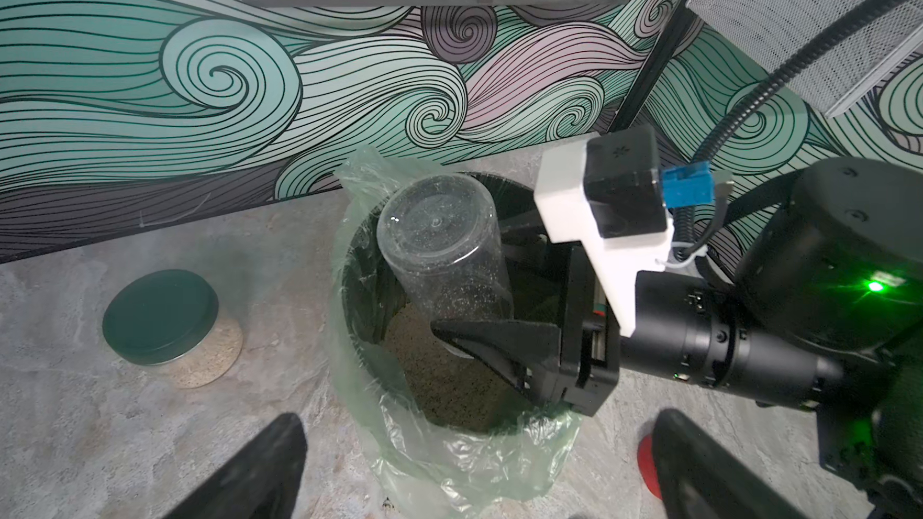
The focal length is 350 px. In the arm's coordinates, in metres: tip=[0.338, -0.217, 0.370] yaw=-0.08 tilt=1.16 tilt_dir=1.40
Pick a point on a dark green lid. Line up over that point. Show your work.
Dark green lid: pixel (162, 312)
Spot straight below the gripper: (432, 479)
Gap right in the image ≈ -0.252 m
Gap up in the image ≈ 0.127 m
Image right, in the arm's axes = (cos(yaw), sin(yaw)) = (cos(-0.08), sin(-0.08)) = (0.997, -0.080)
Image up, in the arm's axes = (-sin(yaw), cos(yaw)) = (0.080, 0.997)
Move = gap right × image right + gap up × image up = -0.252 × (0.997, -0.080) + 0.127 × (0.080, 0.997) = (-0.241, 0.147) m
Goal = tip + move = (0.338, -0.217) + (-0.241, 0.147) = (0.097, -0.070) m
Length of the move = √((-0.241)² + 0.147²) = 0.282 m
Already lined up (within 0.02 m)? 0.282 ≥ 0.02, so no
